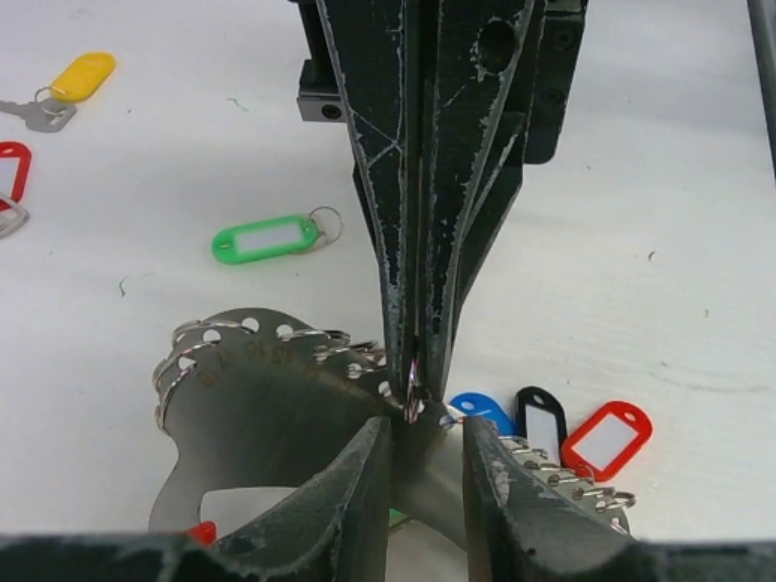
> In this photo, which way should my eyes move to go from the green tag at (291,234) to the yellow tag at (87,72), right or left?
Left.
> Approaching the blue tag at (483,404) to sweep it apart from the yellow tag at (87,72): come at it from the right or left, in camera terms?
Left.
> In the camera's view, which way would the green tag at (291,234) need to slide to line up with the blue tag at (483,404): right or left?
Right.
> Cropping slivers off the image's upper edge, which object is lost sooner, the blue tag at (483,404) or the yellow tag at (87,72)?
The yellow tag.
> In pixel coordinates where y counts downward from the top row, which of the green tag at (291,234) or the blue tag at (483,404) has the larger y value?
The blue tag.
